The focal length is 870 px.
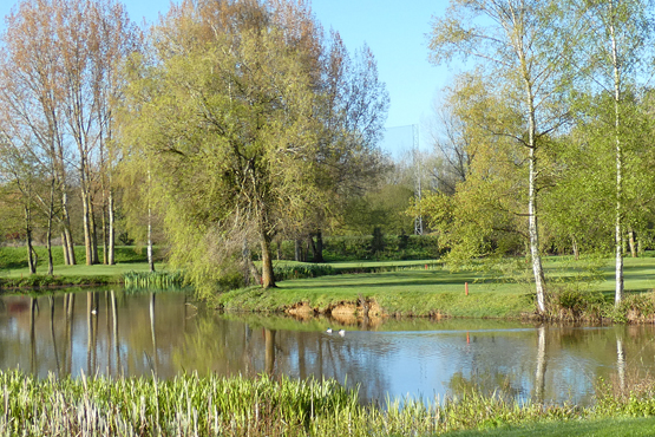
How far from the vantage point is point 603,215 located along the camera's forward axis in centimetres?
2859

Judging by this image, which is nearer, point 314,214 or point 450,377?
point 450,377

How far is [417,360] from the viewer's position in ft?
75.9

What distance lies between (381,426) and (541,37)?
65.0 ft

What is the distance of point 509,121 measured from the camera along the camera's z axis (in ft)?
98.5

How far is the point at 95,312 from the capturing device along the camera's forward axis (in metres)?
40.2

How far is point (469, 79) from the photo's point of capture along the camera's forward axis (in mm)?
30376

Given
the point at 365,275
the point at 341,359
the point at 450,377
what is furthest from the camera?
the point at 365,275

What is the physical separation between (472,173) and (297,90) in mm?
10951

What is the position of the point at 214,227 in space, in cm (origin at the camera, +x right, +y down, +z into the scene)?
(-484, 41, 3885)

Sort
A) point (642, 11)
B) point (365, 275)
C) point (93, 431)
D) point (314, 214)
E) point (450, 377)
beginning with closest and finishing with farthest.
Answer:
point (93, 431) < point (450, 377) < point (642, 11) < point (314, 214) < point (365, 275)

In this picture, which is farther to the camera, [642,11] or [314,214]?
[314,214]

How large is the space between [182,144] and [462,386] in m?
23.2

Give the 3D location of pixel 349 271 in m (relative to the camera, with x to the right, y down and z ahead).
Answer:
(1.45, 3.34, 55.78)

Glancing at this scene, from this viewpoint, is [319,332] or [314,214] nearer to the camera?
[319,332]

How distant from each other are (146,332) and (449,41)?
15.0 meters

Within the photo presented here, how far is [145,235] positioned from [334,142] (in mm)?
29956

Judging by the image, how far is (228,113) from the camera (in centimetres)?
3834

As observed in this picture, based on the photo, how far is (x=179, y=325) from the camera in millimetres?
34991

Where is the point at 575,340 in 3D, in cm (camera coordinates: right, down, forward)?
(735, 362, 2523)

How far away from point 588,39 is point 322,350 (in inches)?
540

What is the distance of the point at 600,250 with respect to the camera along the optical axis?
30.0 meters

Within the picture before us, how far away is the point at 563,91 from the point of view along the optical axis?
1151 inches
